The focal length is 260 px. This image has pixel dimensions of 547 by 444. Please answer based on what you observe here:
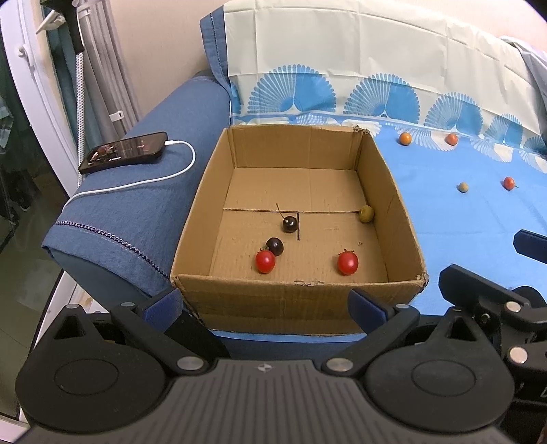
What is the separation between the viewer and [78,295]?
85.6 centimetres

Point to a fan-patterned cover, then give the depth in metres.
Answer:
[342,68], 0.626 metres

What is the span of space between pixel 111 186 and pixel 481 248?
0.671 m

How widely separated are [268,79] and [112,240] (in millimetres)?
636

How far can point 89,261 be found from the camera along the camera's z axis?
24.4cm

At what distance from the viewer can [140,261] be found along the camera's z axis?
27.8cm

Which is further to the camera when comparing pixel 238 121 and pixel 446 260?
pixel 238 121

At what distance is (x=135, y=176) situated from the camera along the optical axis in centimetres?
33.4

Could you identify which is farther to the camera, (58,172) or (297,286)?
(58,172)

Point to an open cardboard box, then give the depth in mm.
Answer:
(301,301), 259 mm

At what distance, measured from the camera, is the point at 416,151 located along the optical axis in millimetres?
603

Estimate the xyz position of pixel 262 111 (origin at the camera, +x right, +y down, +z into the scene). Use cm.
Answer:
(-1.3, -35.9, 72.8)

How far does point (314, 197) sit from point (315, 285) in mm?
261

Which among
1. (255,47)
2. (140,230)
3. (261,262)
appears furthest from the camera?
(255,47)

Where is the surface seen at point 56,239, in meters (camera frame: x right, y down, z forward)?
(-0.275, 0.015, 0.249)

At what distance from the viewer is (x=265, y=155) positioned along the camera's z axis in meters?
0.513

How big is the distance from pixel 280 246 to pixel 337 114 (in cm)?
54.8

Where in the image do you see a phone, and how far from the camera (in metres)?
[125,151], 0.359 metres

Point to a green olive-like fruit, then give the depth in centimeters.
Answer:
(367,213), 40.6 centimeters

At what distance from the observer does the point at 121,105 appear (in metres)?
0.807

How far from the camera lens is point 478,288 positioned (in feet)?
0.268
